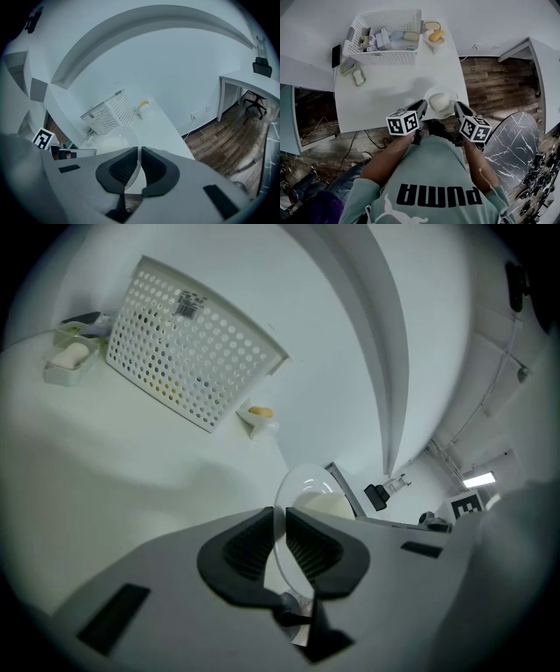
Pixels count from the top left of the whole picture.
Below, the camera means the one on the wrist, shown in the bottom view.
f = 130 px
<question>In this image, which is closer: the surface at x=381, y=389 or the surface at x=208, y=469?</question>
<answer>surface at x=208, y=469</answer>
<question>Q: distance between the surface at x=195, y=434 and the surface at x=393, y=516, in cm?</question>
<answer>488.7</answer>
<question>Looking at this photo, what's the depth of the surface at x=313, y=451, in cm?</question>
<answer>97.3</answer>
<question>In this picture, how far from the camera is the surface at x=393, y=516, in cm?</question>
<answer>286.3</answer>
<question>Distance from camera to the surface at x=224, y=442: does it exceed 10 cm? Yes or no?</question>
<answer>Yes</answer>
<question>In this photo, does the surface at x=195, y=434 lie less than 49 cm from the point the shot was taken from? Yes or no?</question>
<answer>Yes</answer>
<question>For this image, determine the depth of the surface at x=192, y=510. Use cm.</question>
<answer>14.4</answer>
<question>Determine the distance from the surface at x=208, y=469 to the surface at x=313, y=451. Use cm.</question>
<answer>85.4</answer>
